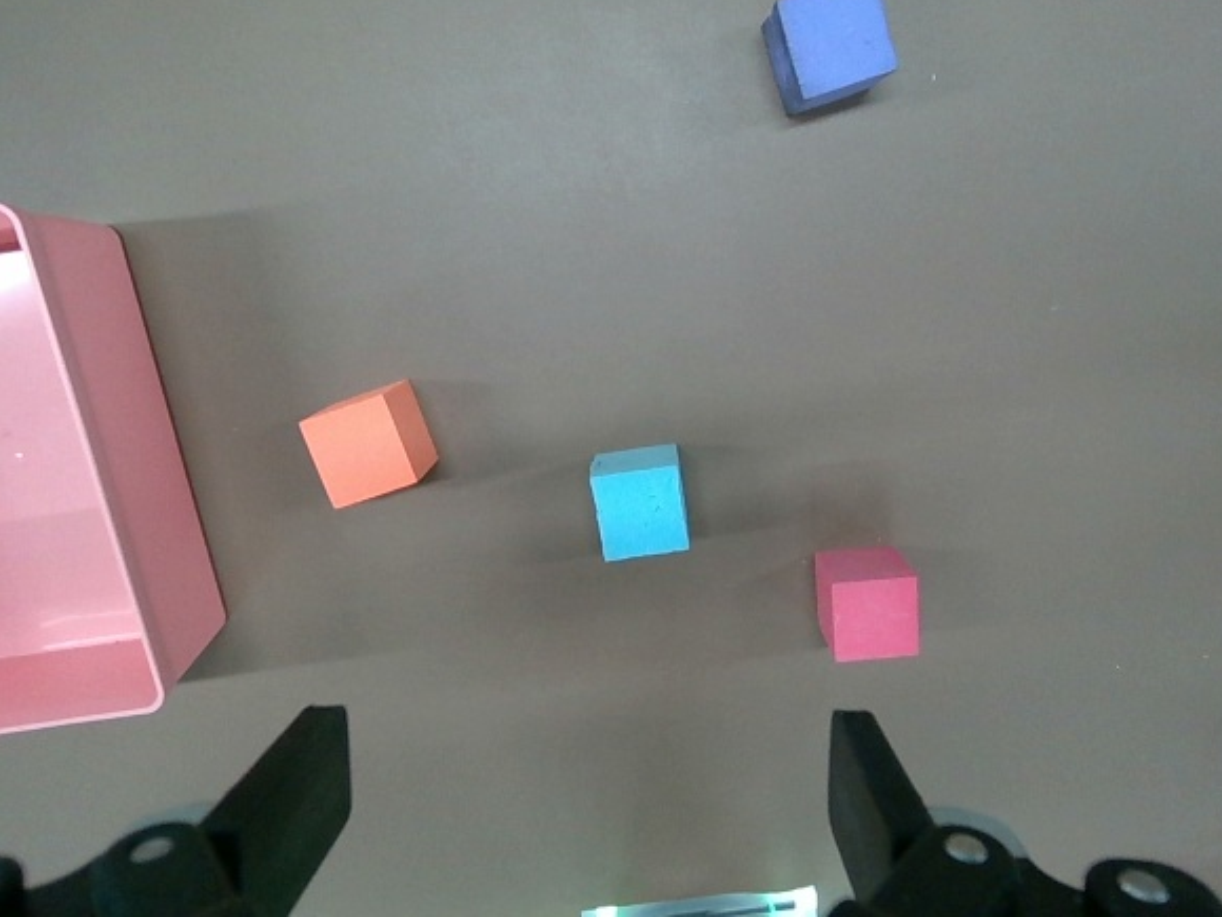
If a scanner read the photo column by column starting from the right, which would it reach first: the blue block at (829,36) or the orange block at (369,443)?
Answer:
the blue block
After a horizontal mirror of the image, is the blue block at (829,36) found to the left or right of the orange block at (369,443)?
Answer:
left
Suppose the pink bin at (93,599) and a cup placed at the exact middle of the image trade positions. Which way does the cup travel, left or right?
Answer:
left
Rotating the picture 90 degrees counterclockwise, which would sit farther left, the blue block at (829,36) or the orange block at (369,443)?
Answer:
the blue block
If the camera pans steadily, which direction, right or left, keeps the pink bin at (93,599) in view the longest?
Answer:
left
